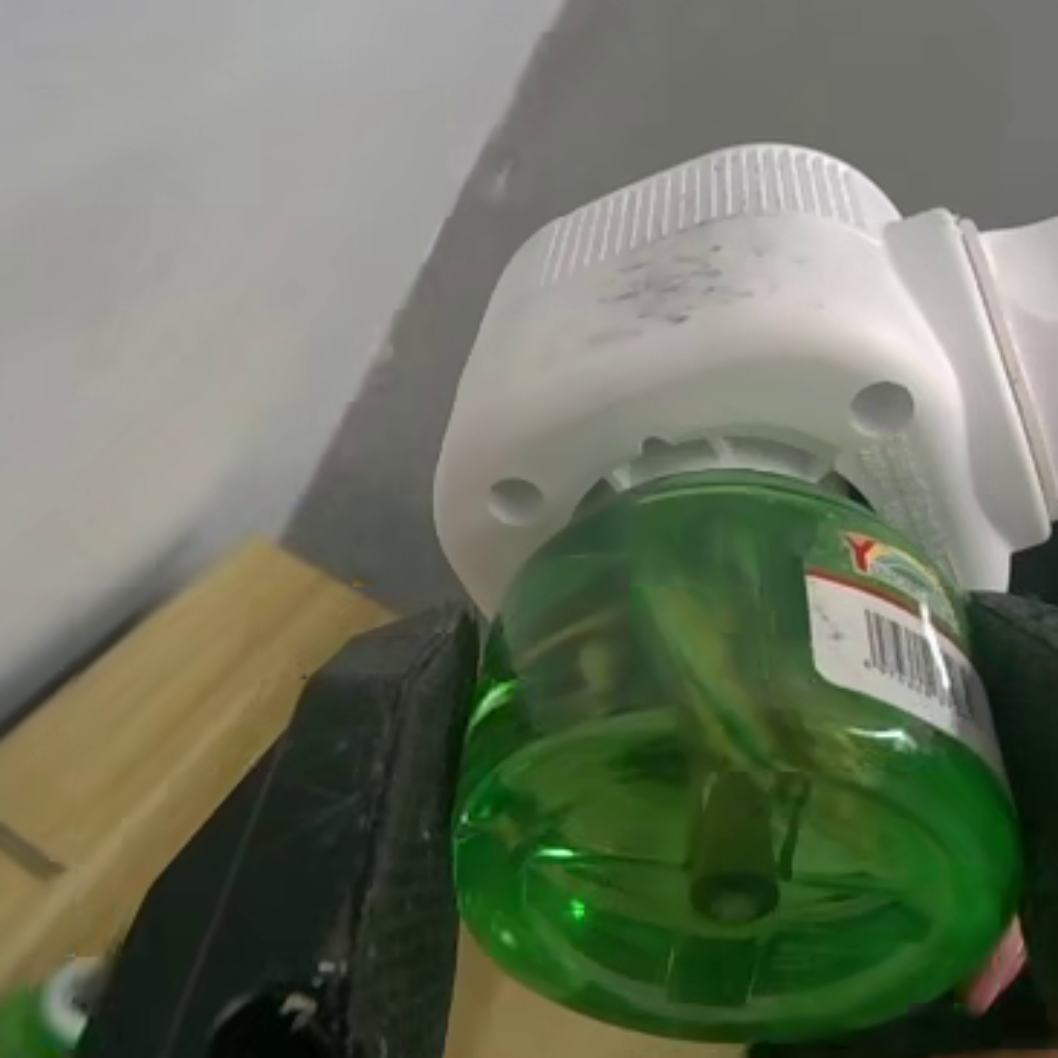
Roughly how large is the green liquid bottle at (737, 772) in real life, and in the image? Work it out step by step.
True size ≈ 4.4 cm
Edge pixels: (737, 472), (737, 1039)
Size in the image = 1039 − 472 = 567 px
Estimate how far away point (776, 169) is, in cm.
11.1
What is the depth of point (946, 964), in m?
0.084
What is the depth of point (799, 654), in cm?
7.7
